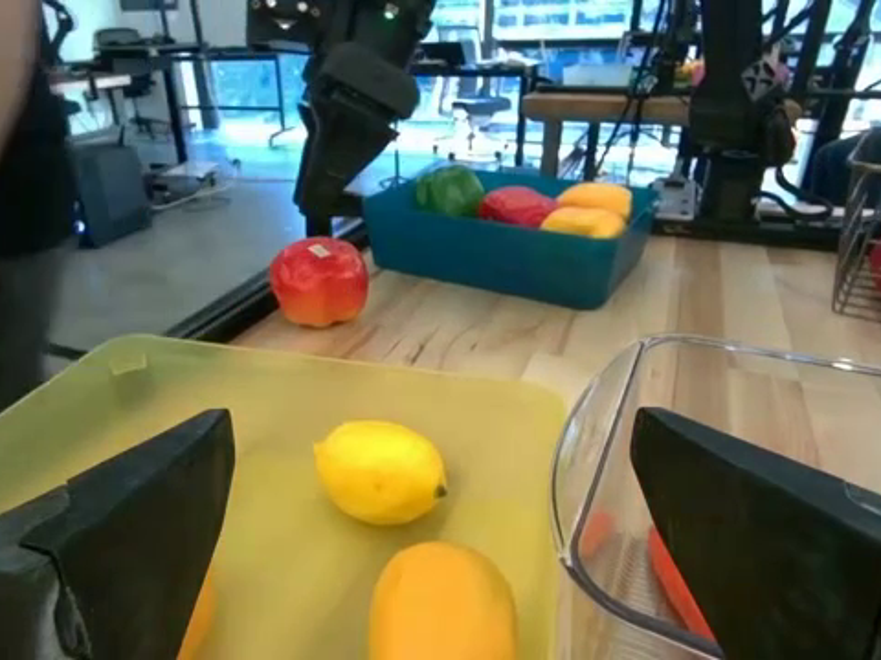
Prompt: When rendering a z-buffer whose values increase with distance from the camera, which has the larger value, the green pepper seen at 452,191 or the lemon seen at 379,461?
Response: the green pepper

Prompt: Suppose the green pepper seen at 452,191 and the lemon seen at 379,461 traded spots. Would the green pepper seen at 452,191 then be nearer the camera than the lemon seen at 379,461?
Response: yes

